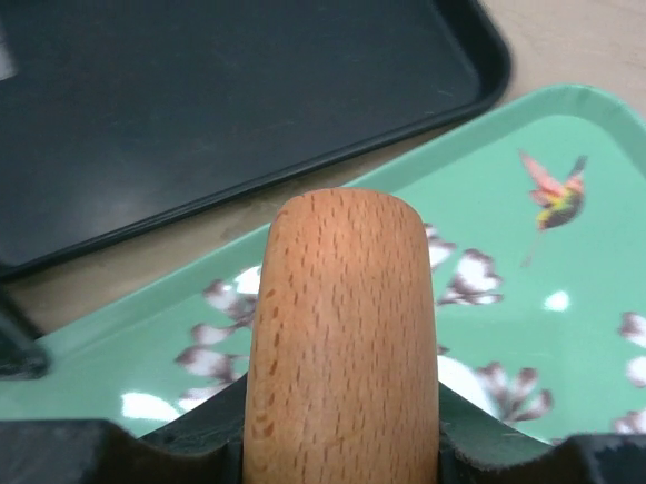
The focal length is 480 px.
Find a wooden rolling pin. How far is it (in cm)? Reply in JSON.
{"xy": [340, 411], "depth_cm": 7.6}
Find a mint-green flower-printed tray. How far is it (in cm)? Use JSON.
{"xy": [622, 327], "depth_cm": 25.9}
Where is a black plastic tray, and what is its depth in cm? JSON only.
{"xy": [177, 102], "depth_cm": 30.4}
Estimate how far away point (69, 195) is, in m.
0.283
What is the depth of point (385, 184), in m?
0.278
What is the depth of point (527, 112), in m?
0.295
